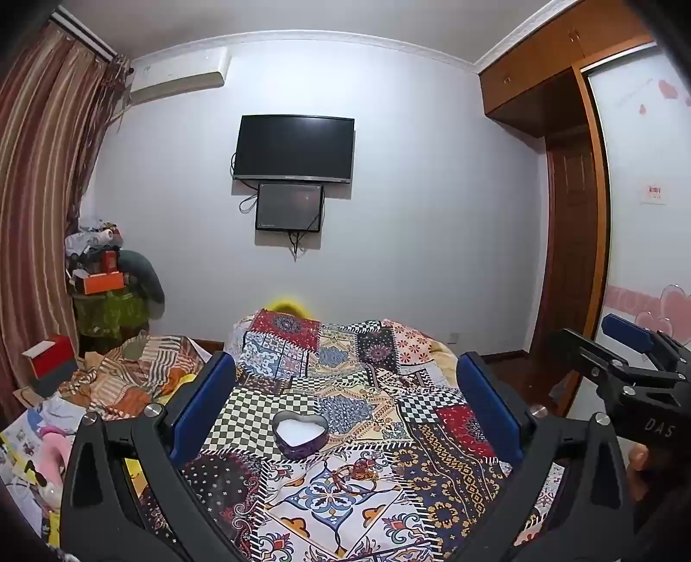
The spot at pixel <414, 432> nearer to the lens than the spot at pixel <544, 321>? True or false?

true

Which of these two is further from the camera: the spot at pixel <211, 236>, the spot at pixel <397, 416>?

the spot at pixel <211, 236>

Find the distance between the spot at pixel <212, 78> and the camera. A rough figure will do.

1.3 metres

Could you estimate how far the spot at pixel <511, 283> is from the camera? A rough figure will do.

1.9 metres

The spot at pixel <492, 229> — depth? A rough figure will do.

1.8 metres

